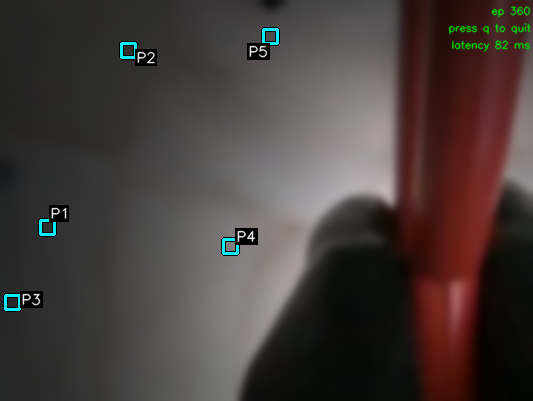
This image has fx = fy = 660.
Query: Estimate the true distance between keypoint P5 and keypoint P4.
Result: ~23.9 centimeters
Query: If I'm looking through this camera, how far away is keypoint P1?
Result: ~72.7 centimeters
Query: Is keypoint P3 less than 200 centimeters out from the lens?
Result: yes
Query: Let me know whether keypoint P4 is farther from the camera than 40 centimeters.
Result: yes
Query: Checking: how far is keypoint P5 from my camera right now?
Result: ~74.5 centimeters
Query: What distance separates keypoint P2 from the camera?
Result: ~75.2 centimeters
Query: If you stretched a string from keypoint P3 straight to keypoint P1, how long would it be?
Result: ~8.5 centimeters
